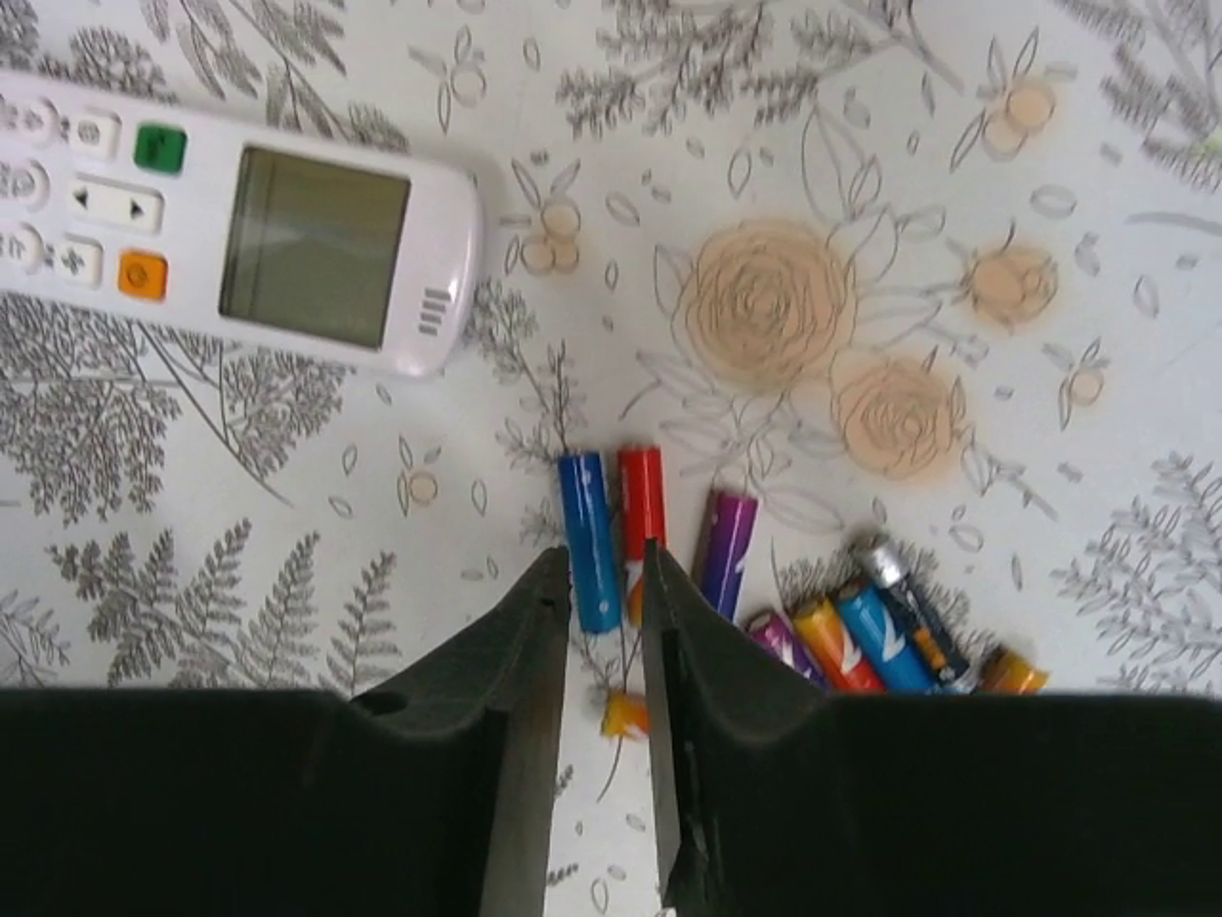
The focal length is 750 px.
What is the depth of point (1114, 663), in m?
0.182
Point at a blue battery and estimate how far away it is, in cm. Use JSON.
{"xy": [583, 491], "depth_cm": 17.3}
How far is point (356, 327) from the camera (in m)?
0.158
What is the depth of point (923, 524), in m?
0.179
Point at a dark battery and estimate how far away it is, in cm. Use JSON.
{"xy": [875, 553], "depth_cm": 17.4}
